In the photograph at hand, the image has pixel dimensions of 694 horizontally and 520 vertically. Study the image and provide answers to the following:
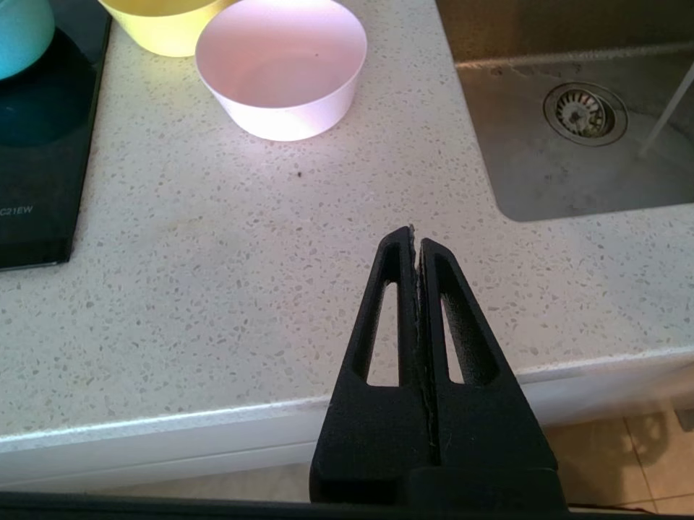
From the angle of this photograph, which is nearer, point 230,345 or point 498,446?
point 498,446

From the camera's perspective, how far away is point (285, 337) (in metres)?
0.287

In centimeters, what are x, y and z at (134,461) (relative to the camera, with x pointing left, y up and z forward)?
(16.0, -15.3, 35.6)

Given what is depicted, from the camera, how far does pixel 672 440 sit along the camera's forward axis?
0.871 m

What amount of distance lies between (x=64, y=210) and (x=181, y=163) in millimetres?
84

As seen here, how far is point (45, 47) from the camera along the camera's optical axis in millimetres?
391

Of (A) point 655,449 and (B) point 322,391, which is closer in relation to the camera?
(B) point 322,391

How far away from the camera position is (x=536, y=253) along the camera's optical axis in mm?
297

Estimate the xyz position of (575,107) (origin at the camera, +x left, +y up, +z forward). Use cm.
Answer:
(-29.6, 19.8, 59.4)

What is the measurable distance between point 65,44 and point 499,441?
47.8 cm

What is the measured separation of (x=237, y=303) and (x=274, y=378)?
0.177 ft

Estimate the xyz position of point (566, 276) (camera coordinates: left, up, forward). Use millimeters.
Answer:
(-139, -10, 289)

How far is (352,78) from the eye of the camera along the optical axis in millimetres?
320

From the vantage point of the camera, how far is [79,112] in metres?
0.372

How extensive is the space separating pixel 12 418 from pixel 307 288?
0.606 ft

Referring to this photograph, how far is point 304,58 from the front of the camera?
37.0cm

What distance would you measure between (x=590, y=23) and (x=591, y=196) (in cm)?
25.9

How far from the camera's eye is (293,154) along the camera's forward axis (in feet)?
1.134

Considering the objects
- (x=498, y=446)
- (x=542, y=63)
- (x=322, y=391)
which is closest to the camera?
(x=498, y=446)

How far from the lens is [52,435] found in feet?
0.892

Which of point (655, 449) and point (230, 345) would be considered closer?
point (230, 345)

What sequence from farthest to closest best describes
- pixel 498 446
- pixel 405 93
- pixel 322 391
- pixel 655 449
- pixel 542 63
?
pixel 655 449 → pixel 542 63 → pixel 405 93 → pixel 322 391 → pixel 498 446

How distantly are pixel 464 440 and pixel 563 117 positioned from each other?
612mm
